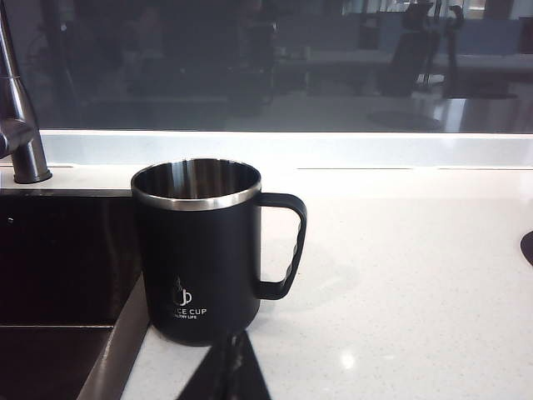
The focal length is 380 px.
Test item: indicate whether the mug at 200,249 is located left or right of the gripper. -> Easy: left.
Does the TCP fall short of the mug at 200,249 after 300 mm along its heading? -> No
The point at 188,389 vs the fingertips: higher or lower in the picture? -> In the picture, the point at 188,389 appears lower than the fingertips.
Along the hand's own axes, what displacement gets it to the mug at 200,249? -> Shift 35 mm left, 60 mm down and 112 mm forward.
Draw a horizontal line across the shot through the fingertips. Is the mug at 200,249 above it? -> Yes.
